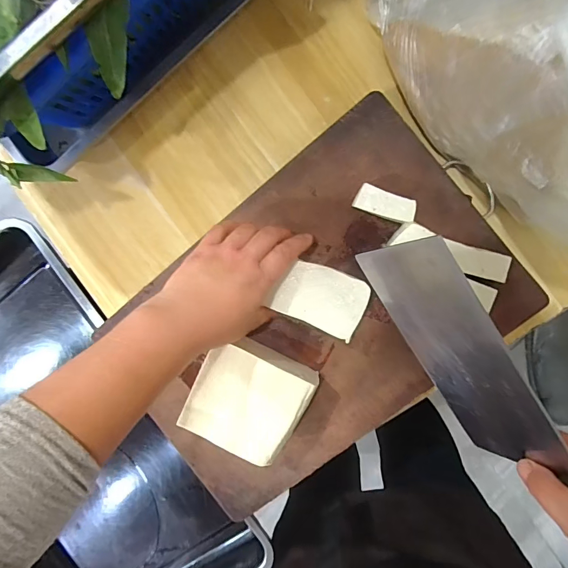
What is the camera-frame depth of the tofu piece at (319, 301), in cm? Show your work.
Edges: (281, 282), (362, 317)
Real size across the view ≈ 9.1 cm
Size in the image = √((362 − 281)² + (317 − 282)²) = 88 px
Focal length ≈ 390 px
Depth = focal length × real size / size in the image = 390 × 9.1 / 88 = 40.3 cm
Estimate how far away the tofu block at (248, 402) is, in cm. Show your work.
Edges: (197, 374), (297, 425)
Real size across the view ≈ 12.5 cm
Size in the image = √((297 − 197)² + (425 − 374)²) = 112 px
Depth = focal length × real size / size in the image = 390 × 12.5 / 112 = 43.5 cm
